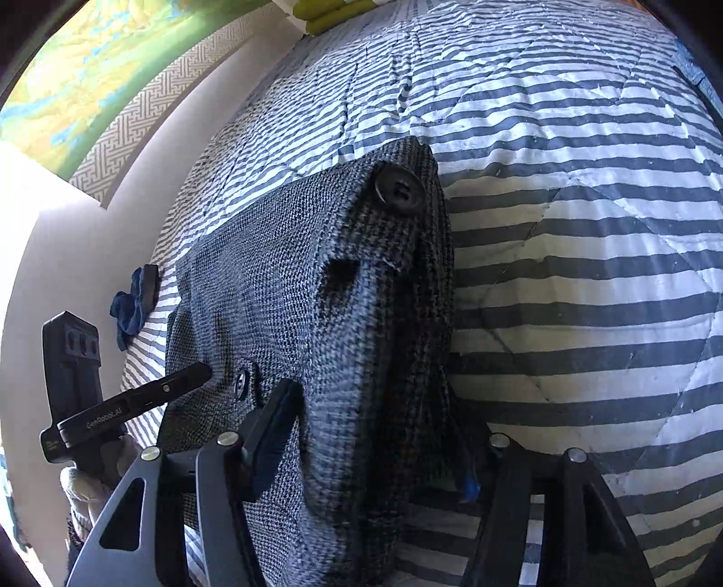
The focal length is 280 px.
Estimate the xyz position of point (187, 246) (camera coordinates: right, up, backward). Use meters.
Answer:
(-0.291, 0.111, -0.389)

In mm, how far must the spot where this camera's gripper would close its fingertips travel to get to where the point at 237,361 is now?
88

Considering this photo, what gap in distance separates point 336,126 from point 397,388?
26.8 cm

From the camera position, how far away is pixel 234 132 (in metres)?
0.534

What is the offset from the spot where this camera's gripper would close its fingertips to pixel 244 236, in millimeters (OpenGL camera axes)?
(-77, 86, -34)

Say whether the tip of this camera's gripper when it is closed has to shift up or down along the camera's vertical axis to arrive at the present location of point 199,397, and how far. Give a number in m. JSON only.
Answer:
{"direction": "down", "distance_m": 0.028}

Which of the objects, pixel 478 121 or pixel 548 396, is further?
pixel 478 121

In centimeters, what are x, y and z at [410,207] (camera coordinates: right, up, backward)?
(1.5, 3.3, -8.2)

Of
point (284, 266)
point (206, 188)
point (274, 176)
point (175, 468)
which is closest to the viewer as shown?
point (175, 468)

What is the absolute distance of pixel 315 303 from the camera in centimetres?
8.2

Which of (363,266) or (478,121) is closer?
(363,266)

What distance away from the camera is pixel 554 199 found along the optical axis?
0.104 metres

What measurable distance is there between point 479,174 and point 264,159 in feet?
0.973

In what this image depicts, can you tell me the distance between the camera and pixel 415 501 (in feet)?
0.333

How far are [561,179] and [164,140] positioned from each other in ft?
3.073

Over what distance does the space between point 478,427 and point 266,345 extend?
0.371 ft

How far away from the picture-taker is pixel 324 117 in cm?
26.4

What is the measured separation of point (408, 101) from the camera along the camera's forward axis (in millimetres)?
187

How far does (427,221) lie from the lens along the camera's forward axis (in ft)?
0.285

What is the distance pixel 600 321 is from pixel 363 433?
10.0 cm

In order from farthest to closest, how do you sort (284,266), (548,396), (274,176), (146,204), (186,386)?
(146,204) > (274,176) > (186,386) > (284,266) > (548,396)

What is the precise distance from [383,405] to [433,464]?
0.042 meters

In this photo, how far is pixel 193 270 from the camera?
0.211 metres

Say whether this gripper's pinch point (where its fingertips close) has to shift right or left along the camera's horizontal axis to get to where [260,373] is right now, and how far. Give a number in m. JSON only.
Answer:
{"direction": "left", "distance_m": 0.059}

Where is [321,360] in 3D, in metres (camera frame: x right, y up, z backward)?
(-0.012, -0.014, -0.082)

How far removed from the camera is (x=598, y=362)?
0.078 meters

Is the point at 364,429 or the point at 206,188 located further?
the point at 206,188
